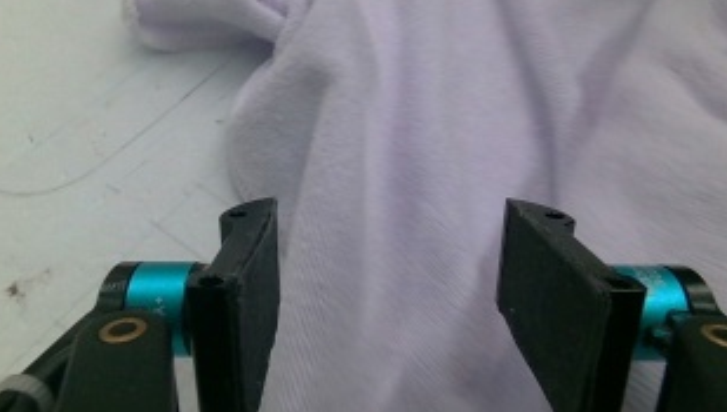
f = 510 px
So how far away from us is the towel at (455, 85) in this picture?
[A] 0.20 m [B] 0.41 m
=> A
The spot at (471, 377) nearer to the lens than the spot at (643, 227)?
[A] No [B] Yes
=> B
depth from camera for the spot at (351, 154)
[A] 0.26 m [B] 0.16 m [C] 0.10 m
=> B
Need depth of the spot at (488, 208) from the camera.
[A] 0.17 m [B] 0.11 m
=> A
